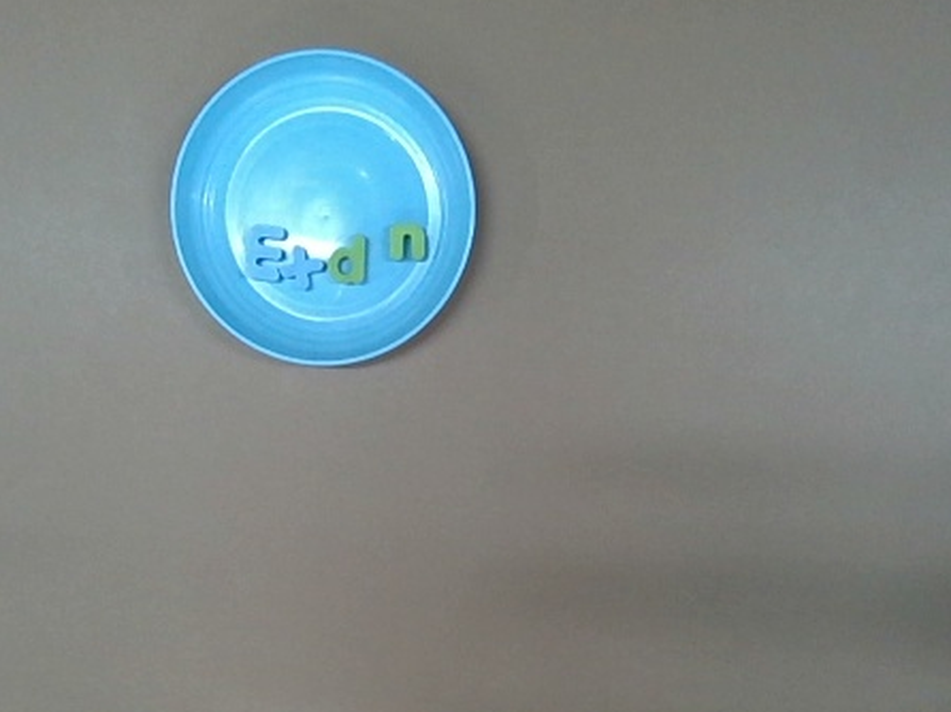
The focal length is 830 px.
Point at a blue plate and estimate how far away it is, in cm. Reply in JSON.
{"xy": [325, 205], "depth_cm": 55.7}
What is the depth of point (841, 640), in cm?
59.9
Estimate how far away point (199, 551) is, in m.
0.603
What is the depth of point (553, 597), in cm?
60.0
